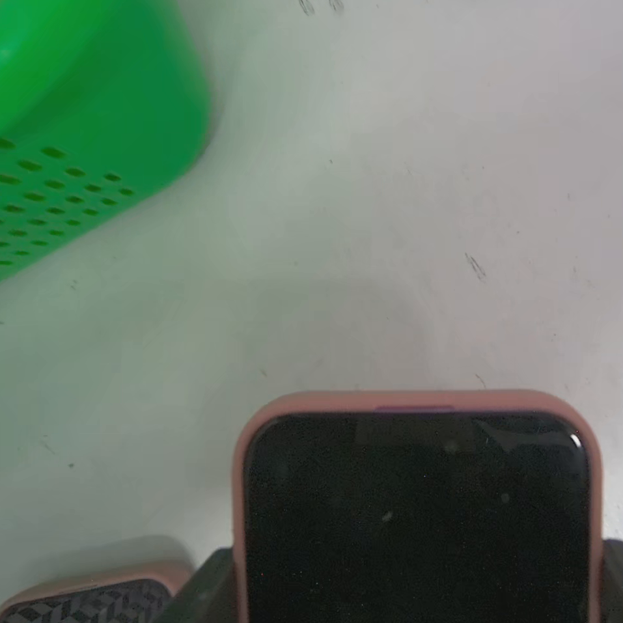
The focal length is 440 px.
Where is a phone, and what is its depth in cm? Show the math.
Pixel: (418, 508)
Opposite edges: (234, 538), (601, 538)
Apparent span = 601 - 234 = 367 px
True span: about 6.8 cm
Depth = focal length * true span / apparent span = 440 * 6.8 / 367 = 8.2 cm
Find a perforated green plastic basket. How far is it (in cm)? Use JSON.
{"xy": [49, 120], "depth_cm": 10.8}
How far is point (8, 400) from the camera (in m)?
0.176
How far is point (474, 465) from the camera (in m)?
0.082
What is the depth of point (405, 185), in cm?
16.9
